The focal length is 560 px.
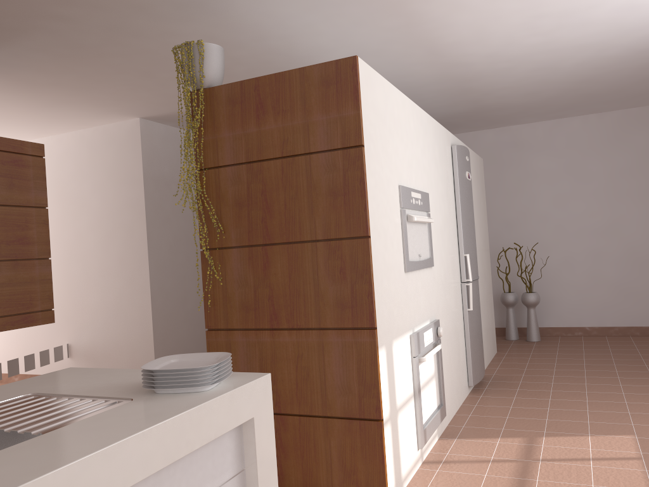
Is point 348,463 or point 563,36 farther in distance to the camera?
point 563,36

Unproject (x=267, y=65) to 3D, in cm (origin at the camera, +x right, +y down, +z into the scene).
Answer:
(-41, -126, 400)

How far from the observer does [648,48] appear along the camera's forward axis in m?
4.19

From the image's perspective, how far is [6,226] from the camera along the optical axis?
3484 mm

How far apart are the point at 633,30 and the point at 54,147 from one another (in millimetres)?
5136

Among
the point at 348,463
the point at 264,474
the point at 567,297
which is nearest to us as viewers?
the point at 264,474

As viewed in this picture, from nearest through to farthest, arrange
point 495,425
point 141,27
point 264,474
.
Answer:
point 264,474, point 141,27, point 495,425

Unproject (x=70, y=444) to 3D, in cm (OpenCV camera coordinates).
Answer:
(-51, 40, 112)

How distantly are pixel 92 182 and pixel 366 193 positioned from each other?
12.6 ft

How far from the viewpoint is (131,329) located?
206 inches

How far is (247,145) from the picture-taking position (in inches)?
106

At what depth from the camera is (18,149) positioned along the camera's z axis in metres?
3.59

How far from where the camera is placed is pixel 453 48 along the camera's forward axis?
3906mm

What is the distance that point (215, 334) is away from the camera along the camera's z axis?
2.79m

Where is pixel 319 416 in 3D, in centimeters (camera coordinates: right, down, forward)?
(-2, 80, 258)

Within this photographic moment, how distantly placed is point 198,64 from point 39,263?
72.9 inches

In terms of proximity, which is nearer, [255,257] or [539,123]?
[255,257]

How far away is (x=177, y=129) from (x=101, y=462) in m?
4.95

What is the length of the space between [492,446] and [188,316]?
3.40 metres

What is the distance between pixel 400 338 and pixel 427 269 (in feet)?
2.32

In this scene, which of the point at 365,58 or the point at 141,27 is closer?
the point at 141,27

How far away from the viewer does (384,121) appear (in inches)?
109

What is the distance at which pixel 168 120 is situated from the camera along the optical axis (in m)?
5.33
